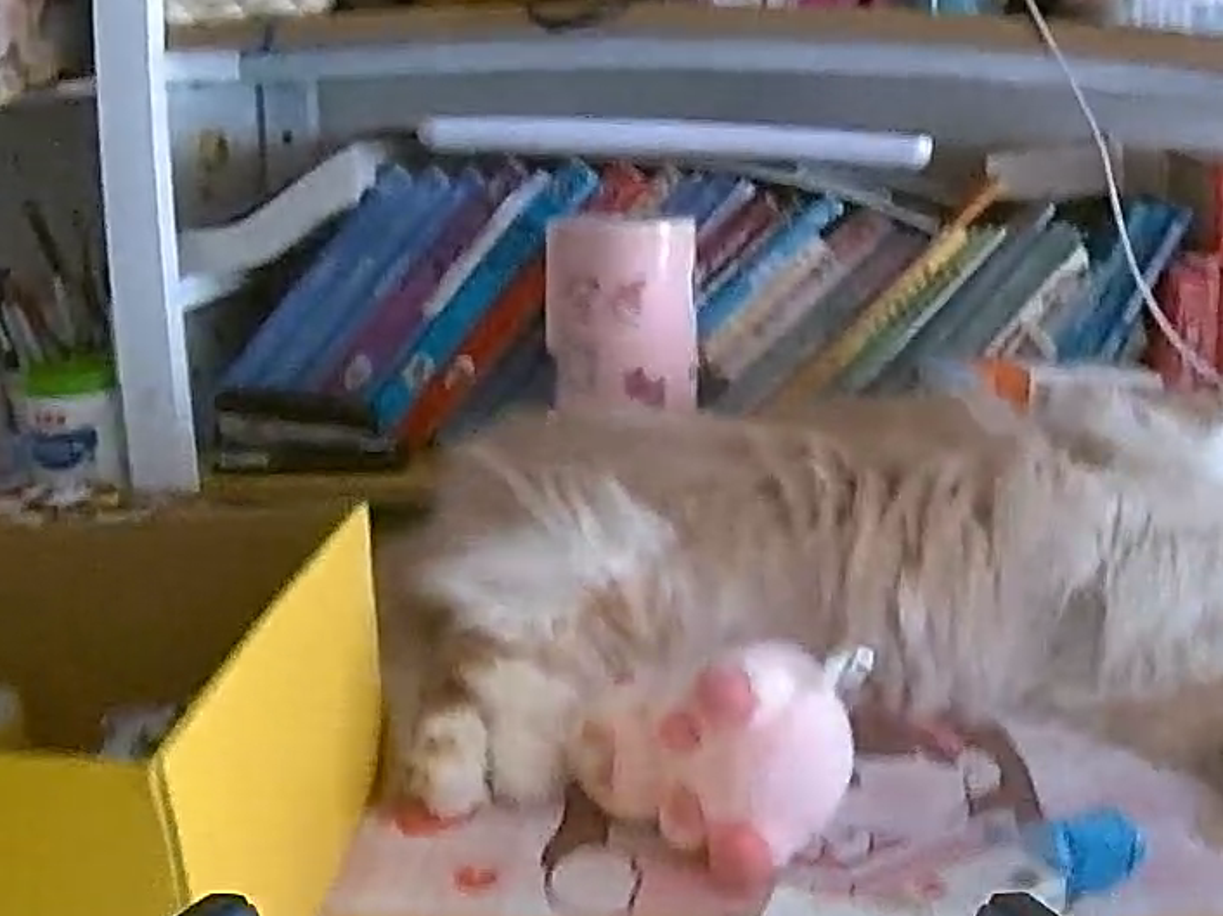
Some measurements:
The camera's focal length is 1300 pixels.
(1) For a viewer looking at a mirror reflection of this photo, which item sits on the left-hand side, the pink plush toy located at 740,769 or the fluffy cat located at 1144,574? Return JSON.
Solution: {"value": "the fluffy cat"}
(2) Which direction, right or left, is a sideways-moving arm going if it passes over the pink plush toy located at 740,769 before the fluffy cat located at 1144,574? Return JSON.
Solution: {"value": "right"}
